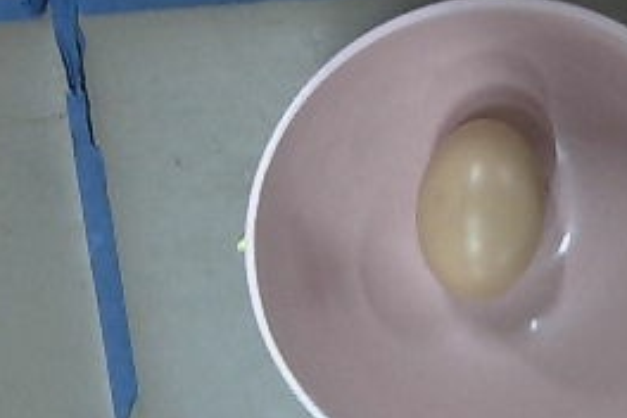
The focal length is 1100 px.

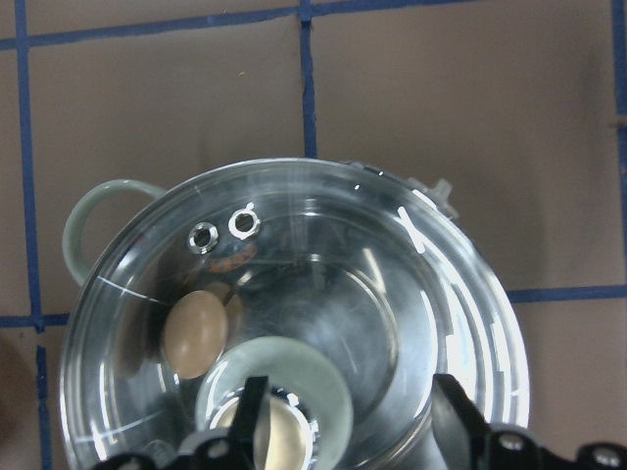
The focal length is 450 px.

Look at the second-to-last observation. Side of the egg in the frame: right.
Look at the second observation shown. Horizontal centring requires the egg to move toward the right.
